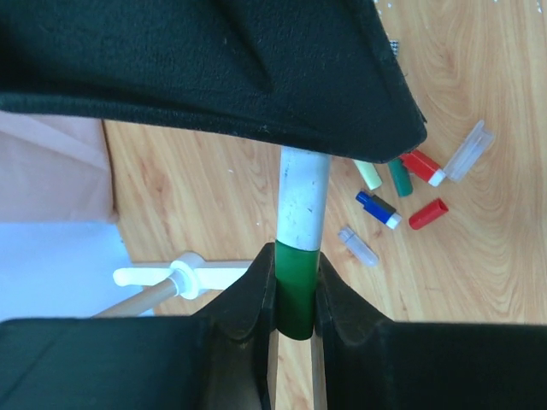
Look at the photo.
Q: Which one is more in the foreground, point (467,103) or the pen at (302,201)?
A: The pen at (302,201).
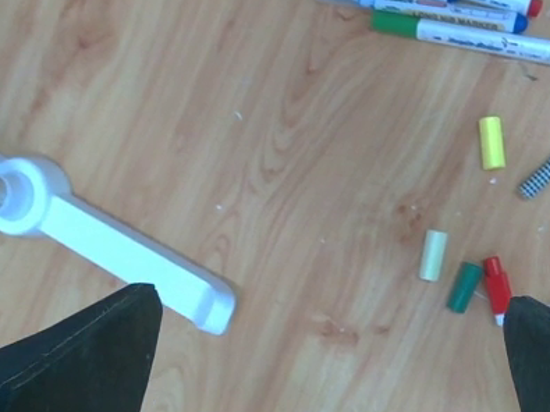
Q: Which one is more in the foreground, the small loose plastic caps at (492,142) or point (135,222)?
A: The small loose plastic caps at (492,142).
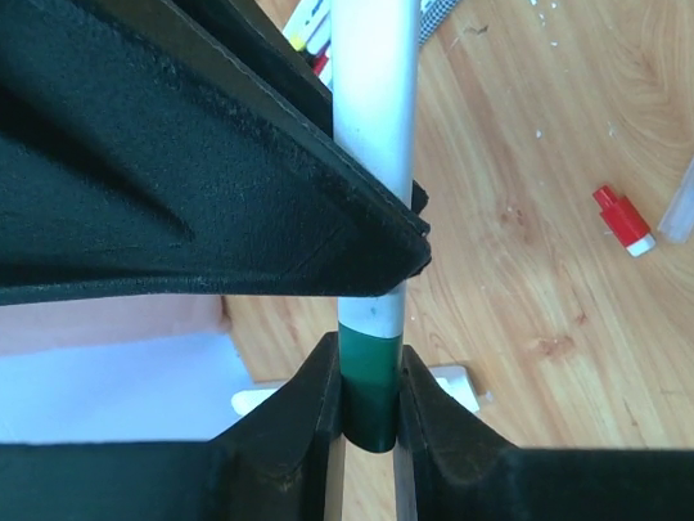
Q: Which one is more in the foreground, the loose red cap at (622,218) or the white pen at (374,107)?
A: The white pen.
